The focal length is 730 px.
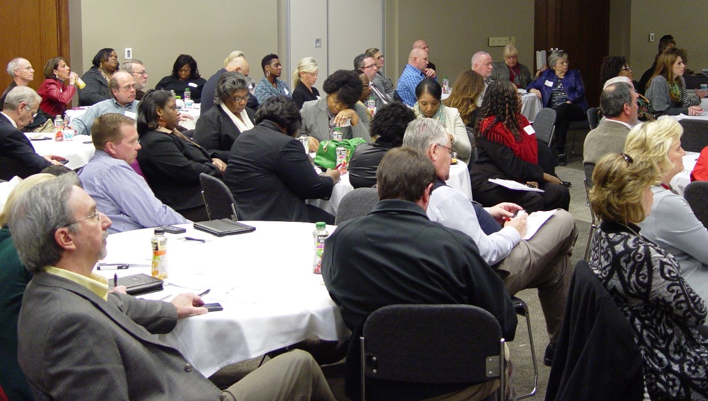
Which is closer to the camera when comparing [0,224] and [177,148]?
[0,224]

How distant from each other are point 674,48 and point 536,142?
4.20 metres

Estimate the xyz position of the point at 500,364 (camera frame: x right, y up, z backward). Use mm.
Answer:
(460, -517, -2293)

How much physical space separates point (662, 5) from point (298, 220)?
1108 cm

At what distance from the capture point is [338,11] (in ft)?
36.8

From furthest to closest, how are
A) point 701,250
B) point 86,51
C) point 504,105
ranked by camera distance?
point 86,51 > point 504,105 > point 701,250

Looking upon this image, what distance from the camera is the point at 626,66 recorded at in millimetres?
8930

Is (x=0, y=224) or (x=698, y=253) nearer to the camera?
(x=0, y=224)

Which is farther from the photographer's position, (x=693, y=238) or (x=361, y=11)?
(x=361, y=11)

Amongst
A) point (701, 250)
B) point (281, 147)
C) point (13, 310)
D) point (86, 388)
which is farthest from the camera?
point (281, 147)

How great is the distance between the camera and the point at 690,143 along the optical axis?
6.18m

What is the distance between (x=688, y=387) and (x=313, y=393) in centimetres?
119

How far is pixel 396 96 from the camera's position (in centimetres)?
798

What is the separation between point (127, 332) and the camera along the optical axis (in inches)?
74.3

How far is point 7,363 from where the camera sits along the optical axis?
2066 mm

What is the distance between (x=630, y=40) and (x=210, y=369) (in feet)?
42.9

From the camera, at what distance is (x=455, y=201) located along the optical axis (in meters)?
2.93

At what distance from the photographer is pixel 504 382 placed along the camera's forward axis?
7.80ft

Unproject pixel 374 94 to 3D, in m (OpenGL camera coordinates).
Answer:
(0.23, 1.19, -8.12)

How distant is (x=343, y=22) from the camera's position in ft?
37.0

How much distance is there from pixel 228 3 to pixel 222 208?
6.85 meters

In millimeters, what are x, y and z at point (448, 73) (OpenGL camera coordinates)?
(1616, 2181, -12547)

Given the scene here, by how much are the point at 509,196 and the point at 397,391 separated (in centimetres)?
293
